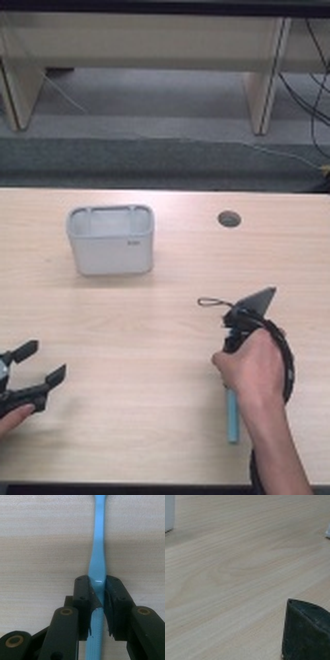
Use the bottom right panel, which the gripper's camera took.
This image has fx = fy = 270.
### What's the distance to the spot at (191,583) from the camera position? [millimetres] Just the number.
234

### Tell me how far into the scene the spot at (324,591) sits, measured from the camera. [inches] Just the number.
10.0

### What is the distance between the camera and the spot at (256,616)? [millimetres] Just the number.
209

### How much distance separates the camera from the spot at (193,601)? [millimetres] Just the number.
211

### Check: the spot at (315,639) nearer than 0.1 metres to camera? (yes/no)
yes

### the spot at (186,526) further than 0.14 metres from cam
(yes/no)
yes

